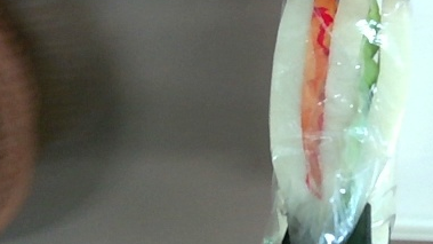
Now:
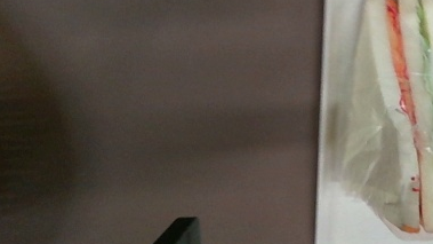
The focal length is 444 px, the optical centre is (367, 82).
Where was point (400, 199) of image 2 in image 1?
moved
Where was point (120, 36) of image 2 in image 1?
[169, 0]
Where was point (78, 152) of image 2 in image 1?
[124, 109]
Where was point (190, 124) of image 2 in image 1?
[229, 86]
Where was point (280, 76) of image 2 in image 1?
hidden
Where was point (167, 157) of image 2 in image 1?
[206, 116]
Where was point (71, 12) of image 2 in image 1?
out of view
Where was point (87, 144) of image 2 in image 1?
[133, 101]
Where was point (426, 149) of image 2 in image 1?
moved
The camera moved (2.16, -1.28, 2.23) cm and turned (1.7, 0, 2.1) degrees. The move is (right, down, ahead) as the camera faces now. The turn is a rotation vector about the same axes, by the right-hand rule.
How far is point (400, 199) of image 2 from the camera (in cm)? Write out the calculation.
Same point in image 1: it moved, so can't triangulate
Depth by eye ≈ 22.5 cm
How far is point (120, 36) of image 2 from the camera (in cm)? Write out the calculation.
Same point in image 1: (169, 0)
Lens distortion: small
Without the rotation = (169, 0) rotated by (-1.7, 0, -2.1) degrees = (167, 21)
Parallax in x = 167 - 120 = 47 px
Pixels from centre = 167 - 367 = -200 px
Depth = (focal length * move right - pixels from centre * move ahead) / parallax = (444 * 2.16 - (-200) * 2.23) / 47 = (959.04 - (-446)) / 47 = 1405.04 / 47 = 29.9 cm
